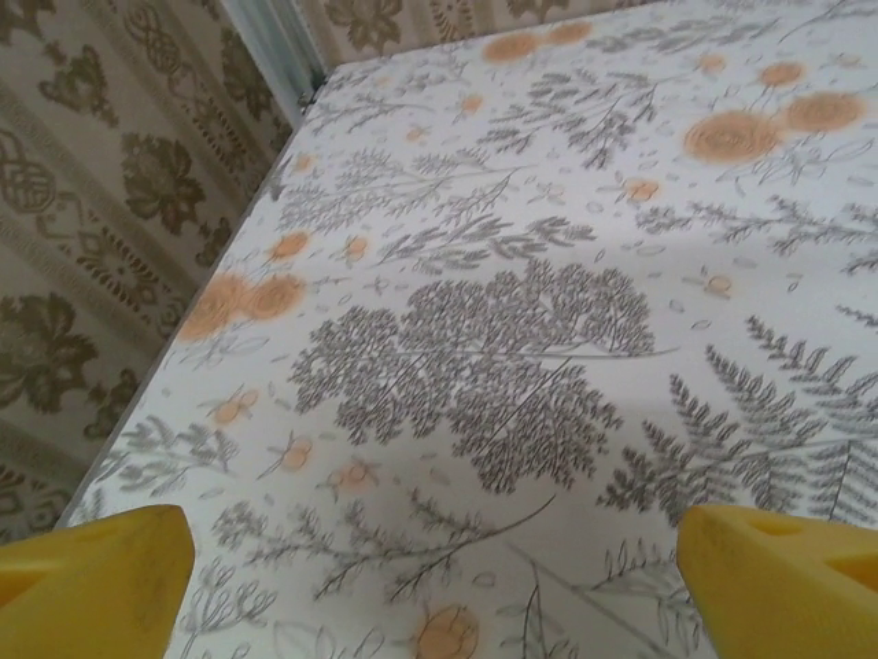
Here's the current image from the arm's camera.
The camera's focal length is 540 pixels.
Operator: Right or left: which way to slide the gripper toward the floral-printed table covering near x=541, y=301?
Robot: Right.
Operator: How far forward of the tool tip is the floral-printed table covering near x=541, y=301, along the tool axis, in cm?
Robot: 14.3 cm.
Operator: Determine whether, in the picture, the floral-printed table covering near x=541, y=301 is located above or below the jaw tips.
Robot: Above.
